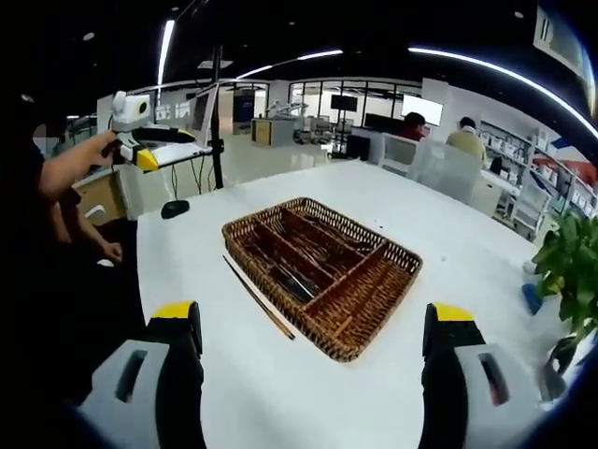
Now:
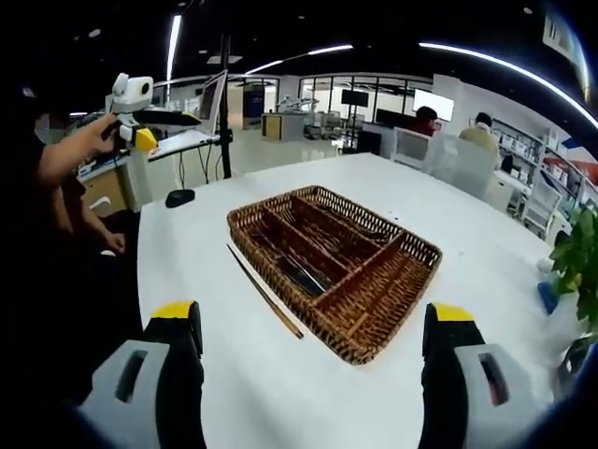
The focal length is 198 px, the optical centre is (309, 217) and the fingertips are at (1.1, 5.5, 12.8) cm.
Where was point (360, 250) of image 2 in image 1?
[345, 259]
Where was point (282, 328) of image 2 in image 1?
[276, 331]
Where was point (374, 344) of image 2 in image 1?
[357, 344]
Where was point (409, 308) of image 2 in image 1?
[389, 311]
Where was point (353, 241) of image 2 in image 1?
[340, 251]
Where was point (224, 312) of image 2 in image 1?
[223, 318]
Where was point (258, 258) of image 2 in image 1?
[252, 269]
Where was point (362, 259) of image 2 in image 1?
[347, 268]
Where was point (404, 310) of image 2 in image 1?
[385, 313]
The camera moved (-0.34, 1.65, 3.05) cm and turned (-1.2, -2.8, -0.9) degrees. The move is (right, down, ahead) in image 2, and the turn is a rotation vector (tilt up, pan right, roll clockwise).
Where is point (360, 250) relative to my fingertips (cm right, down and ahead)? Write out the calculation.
Same point in image 1: (345, 259)
Lens distortion: small
Corrected for the turn = (345, 259) rotated by (1.2, 2.8, 0.9) degrees = (354, 256)
Disparity in x = 354 - 360 = -6 px, too small to triangulate
Depth ≈ 35.4 cm
Right of the camera ≈ 9.4 cm
Down from the camera ≈ 6.0 cm
Offset = (right, down, depth) - fingertips = (9.4, 6.0, 35.4) - (1.1, 5.5, 12.8) = (8.3, 0.5, 22.6) cm
Is that point where the fingertips would close? no
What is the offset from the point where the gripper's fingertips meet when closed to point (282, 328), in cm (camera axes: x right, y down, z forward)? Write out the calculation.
Same point in image 1: (276, 331)
Lens distortion: too large to triangulate
Depth ≈ 23.5 cm
Right of the camera ≈ -3.7 cm
Down from the camera ≈ 14.9 cm
Offset = (right, down, depth) - fingertips = (-3.7, 14.9, 23.5) - (1.1, 5.5, 12.8) = (-4.8, 9.4, 10.7) cm
Is that point where the fingertips would close? no
